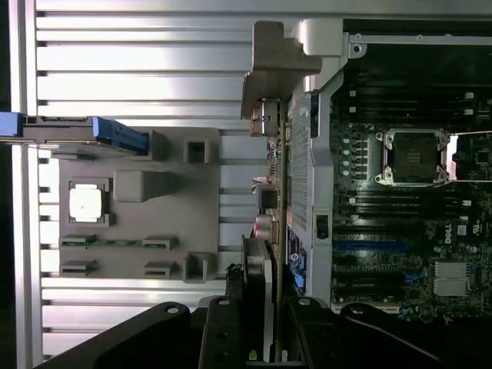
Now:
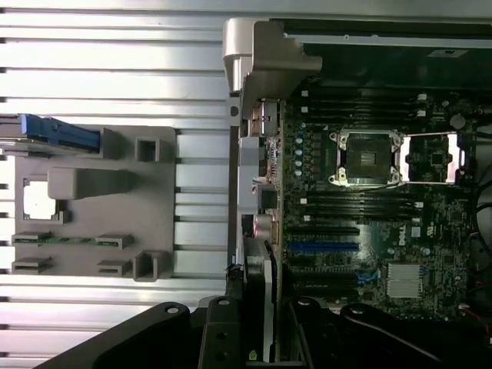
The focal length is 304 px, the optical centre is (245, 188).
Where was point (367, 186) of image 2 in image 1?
[413, 185]
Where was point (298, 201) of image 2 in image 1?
[346, 200]
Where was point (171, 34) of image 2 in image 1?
[213, 36]
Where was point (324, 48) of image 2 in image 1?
[395, 48]
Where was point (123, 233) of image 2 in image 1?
[168, 235]
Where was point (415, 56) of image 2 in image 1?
[480, 55]
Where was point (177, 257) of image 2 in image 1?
[221, 259]
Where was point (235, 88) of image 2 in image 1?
[307, 89]
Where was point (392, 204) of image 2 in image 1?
[438, 202]
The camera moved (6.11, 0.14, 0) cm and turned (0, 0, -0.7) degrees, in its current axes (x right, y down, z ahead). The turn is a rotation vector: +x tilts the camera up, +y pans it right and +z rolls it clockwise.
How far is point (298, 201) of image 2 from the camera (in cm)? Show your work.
Same point in image 1: (346, 200)
Lens distortion: small
With the camera's turn undone = (346, 200) rotated by (0, 0, 0.7) degrees = (346, 201)
Shift in x = 346 - 298 = 48 px
Pixels from centre = 346 - 245 = 101 px
Depth = (focal length × move right - pixels from centre × move ahead) / shift = (304 × 6.11 - 101 × 0) / 48 = (1857.44 - 0) / 48 = 1857.44 / 48 = 38.7 cm
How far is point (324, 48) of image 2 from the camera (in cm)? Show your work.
Same point in image 1: (395, 48)
Lens distortion: small
With the camera's turn undone = (395, 48) rotated by (0, 0, 0.7) degrees = (397, 50)
Shift in x = 397 - 324 = 73 px
Pixels from centre = 397 - 245 = 152 px
Depth = (focal length × move right - pixels from centre × move ahead) / shift = (304 × 6.11 - 152 × 0) / 73 = (1857.44 - 0) / 73 = 1857.44 / 73 = 25.4 cm
